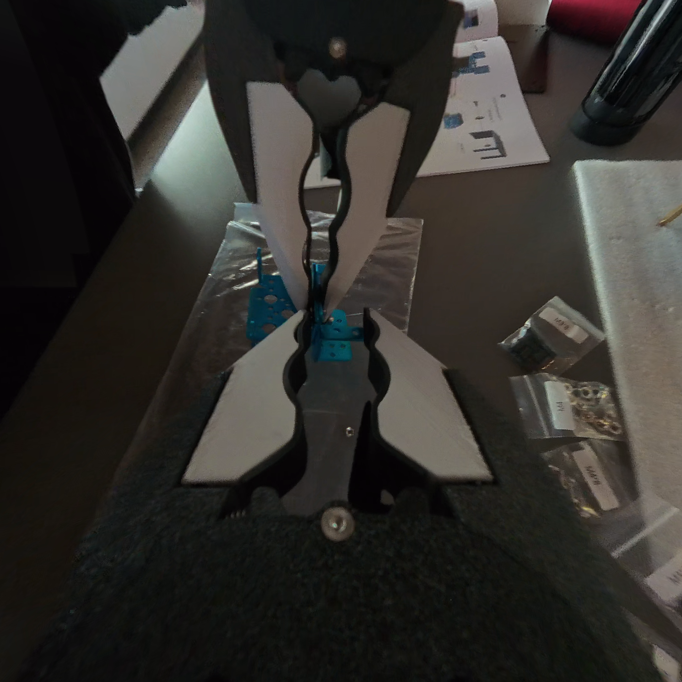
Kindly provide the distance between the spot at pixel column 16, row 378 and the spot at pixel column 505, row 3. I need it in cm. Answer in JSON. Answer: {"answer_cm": 67.8}
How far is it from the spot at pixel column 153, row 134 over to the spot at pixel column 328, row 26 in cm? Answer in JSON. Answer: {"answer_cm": 220.8}
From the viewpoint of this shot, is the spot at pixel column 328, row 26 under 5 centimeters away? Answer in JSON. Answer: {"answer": false}
